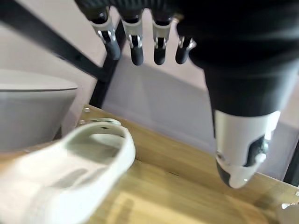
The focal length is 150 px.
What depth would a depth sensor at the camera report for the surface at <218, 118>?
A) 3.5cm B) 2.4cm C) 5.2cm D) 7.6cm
D)
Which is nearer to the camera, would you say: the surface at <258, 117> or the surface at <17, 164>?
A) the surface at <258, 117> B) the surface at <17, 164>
A)
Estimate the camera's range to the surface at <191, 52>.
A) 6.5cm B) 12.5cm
A)
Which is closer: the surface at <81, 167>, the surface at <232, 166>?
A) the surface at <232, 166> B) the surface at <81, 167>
A)
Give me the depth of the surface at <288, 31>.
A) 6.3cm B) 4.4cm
B)
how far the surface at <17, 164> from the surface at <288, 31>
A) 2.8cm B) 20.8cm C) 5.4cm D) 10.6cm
B)
